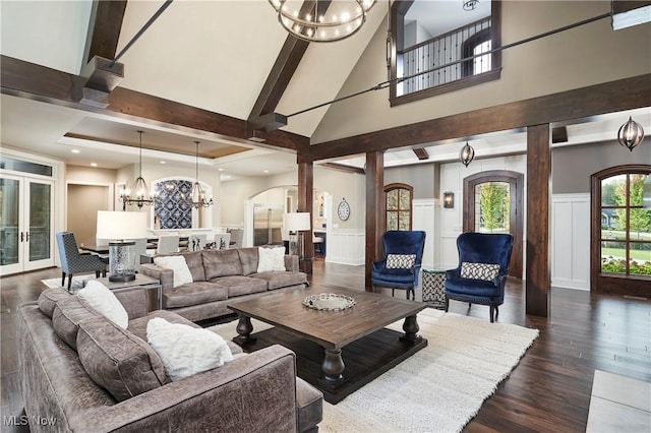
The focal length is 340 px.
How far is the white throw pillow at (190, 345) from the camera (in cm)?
145.3
